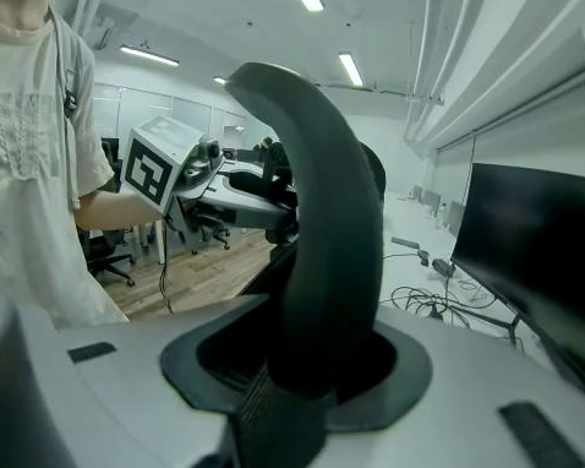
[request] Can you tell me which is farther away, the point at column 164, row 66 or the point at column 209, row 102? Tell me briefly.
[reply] The point at column 209, row 102 lies farther out.
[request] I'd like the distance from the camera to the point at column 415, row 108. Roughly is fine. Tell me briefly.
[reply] Its depth is about 1.7 meters.
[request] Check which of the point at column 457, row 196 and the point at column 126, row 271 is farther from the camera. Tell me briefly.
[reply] Looks like the point at column 457, row 196.
